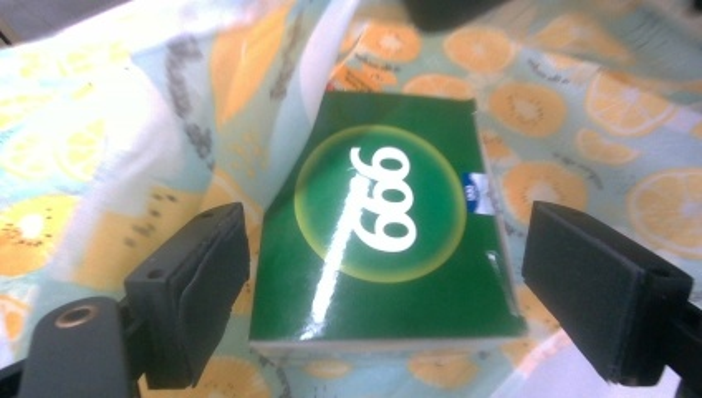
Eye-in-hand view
<question>ok so point (76,77) and point (499,327), which one is further away from the camera in this shot
A: point (499,327)
B: point (76,77)</question>
<answer>B</answer>
<question>Need depth of point (682,325) from the camera.
A: 6 centimeters
B: 4 centimeters</question>
<answer>A</answer>
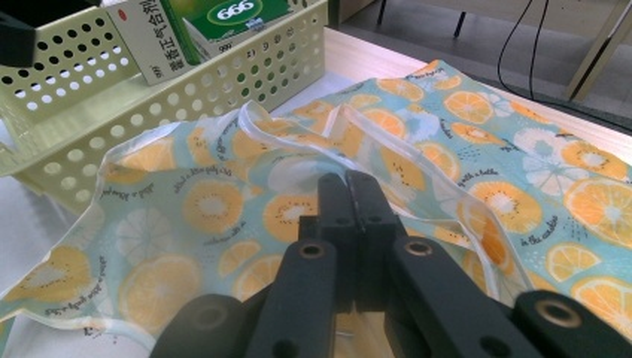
<question>ok so point (87,133) and point (595,45), which one is further away from the camera in this shot
A: point (595,45)
B: point (87,133)</question>
<answer>A</answer>
<question>Need depth of point (328,91) from the camera.
A: 155 centimeters
B: 329 centimeters
C: 73 centimeters
D: 35 centimeters</question>
<answer>D</answer>
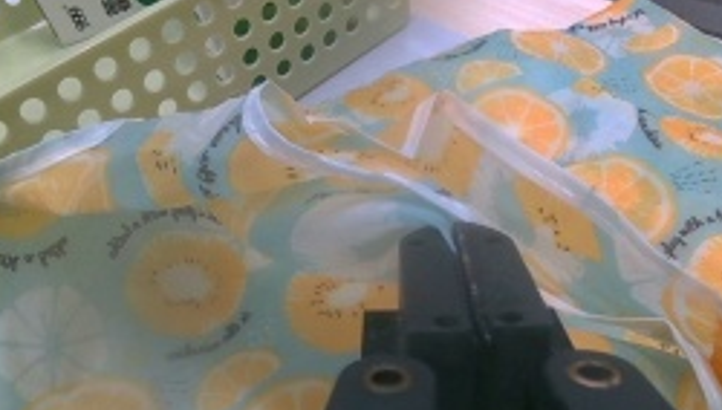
<question>ok so point (82,192) and point (587,238), which one is further away from the camera in this shot
A: point (587,238)
B: point (82,192)</question>
<answer>B</answer>
<question>Need depth of point (168,368) from the camera.
A: 23 centimeters
B: 16 centimeters</question>
<answer>A</answer>
